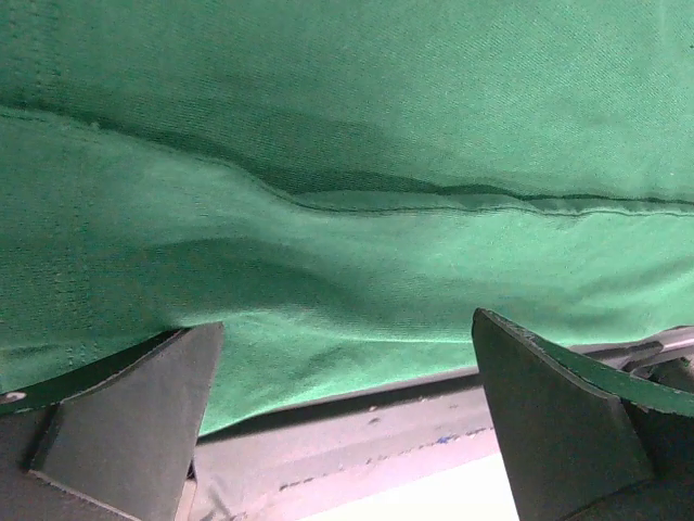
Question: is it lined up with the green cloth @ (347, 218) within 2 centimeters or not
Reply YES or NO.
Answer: NO

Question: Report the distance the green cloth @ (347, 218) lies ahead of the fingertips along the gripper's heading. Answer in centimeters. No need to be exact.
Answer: Something like 1 centimeter.

